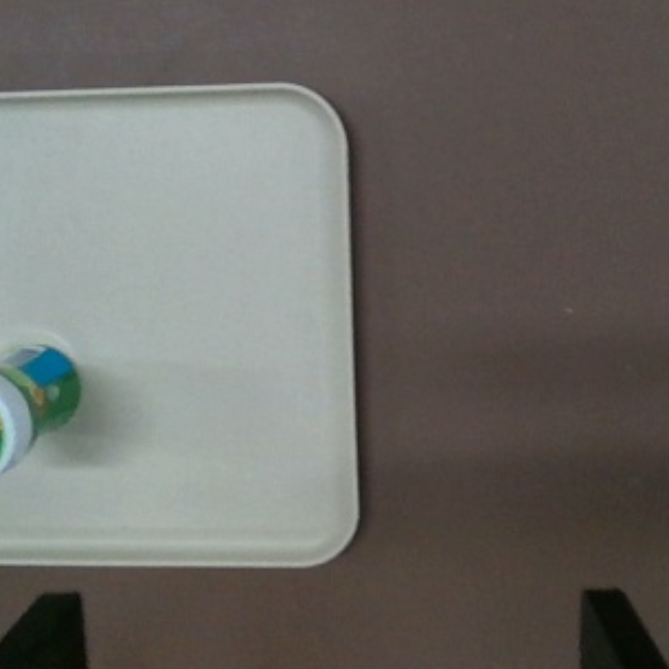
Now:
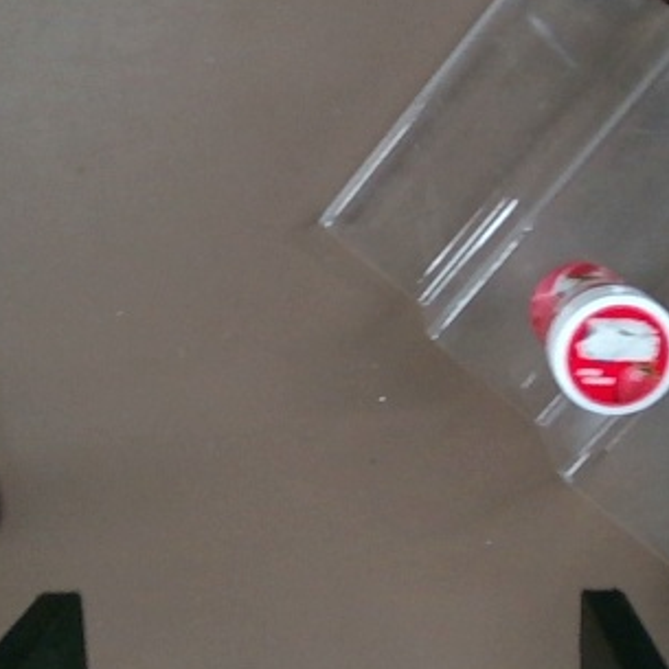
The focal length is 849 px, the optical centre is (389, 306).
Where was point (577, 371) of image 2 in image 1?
out of view
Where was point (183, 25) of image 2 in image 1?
out of view
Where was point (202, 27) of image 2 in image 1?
out of view
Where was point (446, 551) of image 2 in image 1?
out of view
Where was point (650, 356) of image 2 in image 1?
out of view
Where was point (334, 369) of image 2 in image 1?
out of view
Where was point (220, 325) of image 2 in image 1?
out of view
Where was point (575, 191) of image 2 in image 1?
out of view
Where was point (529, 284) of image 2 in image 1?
out of view
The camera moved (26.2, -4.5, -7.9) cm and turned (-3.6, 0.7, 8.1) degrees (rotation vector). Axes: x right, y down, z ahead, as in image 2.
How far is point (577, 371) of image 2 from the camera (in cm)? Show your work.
Same point in image 1: out of view, so can't triangulate
Depth by eye ≈ 36.0 cm
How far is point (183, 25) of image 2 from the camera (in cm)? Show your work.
Same point in image 1: out of view, so can't triangulate
Depth by eye ≈ 49.5 cm
